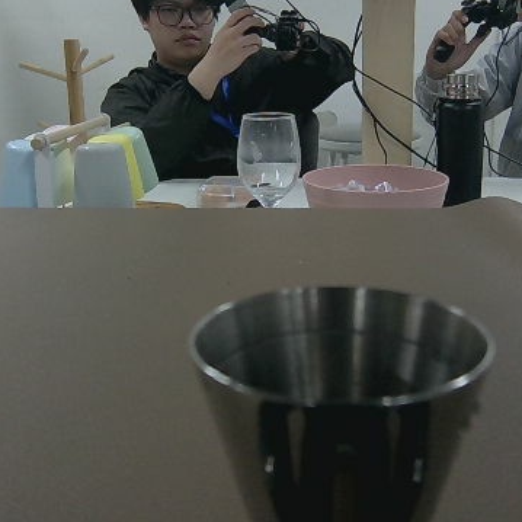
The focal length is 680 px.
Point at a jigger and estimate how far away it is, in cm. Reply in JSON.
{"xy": [345, 455], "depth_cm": 17.0}
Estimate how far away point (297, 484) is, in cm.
17.8
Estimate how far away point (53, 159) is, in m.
0.813
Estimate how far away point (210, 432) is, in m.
0.315
